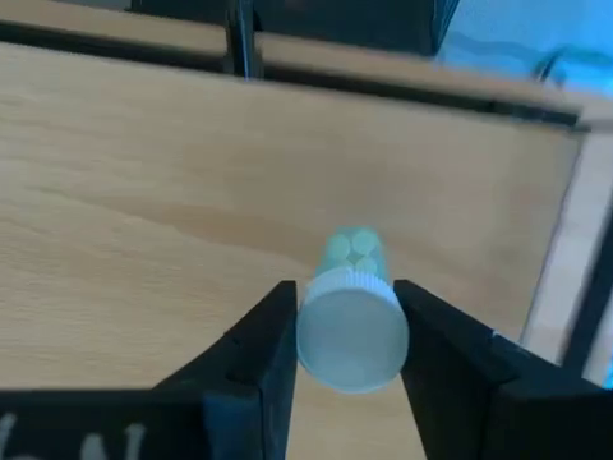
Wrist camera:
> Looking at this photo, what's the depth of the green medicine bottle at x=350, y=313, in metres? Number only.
0.087
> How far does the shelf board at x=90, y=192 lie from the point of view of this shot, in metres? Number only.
0.156
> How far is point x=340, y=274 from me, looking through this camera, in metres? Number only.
0.093
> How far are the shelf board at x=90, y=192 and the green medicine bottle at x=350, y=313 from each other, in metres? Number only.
0.119
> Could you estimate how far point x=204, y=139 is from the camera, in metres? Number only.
0.152
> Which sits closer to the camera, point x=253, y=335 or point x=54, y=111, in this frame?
point x=253, y=335
